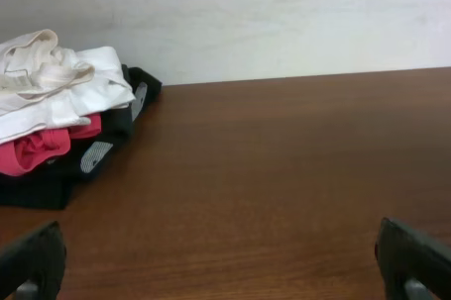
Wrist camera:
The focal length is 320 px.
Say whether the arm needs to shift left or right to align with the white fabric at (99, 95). Left!
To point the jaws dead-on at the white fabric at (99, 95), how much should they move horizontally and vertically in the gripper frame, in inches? It's 5.8 in left and 2.6 in down.
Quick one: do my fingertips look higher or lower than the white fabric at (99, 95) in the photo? The fingertips are lower in the photo.
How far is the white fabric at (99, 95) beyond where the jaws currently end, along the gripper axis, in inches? 11.2 in along the approach axis.
